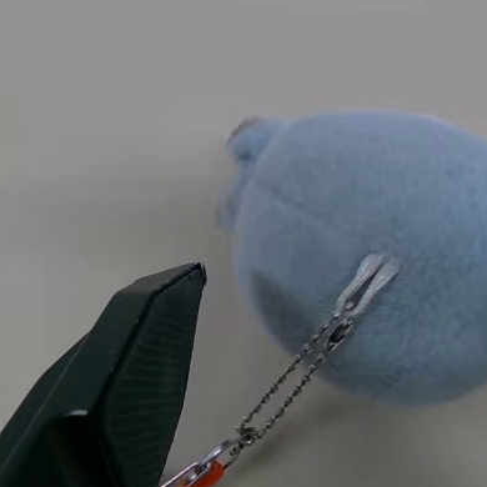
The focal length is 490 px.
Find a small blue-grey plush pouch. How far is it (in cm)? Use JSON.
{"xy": [387, 249], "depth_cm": 9.7}
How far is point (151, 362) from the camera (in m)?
0.074
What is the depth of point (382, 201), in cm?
9.9
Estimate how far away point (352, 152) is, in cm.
10.5
